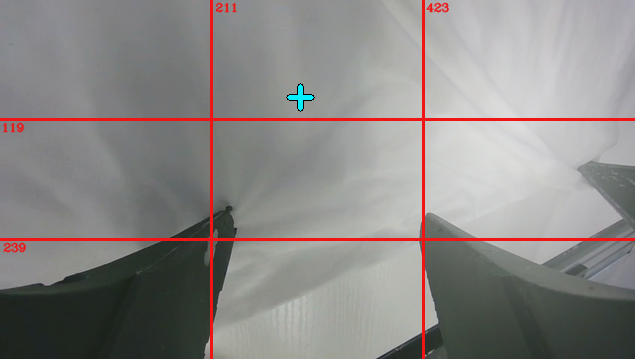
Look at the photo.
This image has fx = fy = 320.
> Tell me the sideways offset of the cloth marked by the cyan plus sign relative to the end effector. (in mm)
10 mm left, approximately.
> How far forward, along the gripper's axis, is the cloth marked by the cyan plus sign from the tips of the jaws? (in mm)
Looks like 40 mm.
